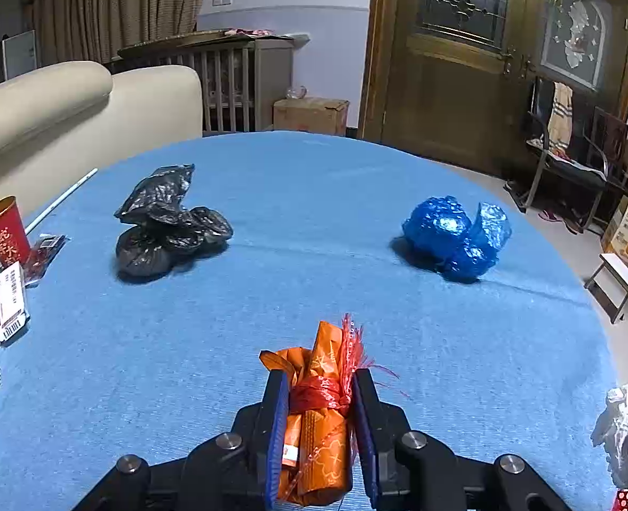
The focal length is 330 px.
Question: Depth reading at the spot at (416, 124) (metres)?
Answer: 2.399 meters

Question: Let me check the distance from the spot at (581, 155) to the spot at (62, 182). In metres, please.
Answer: 2.977 meters

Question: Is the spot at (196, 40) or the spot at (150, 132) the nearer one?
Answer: The spot at (150, 132)

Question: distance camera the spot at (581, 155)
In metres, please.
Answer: 1.849 meters

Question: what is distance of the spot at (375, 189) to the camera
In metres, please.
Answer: 0.480 meters

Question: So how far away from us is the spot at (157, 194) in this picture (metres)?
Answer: 0.293 meters

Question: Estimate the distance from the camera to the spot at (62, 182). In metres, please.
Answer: 0.494 meters

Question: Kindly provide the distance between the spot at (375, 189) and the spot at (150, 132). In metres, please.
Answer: 0.582 meters

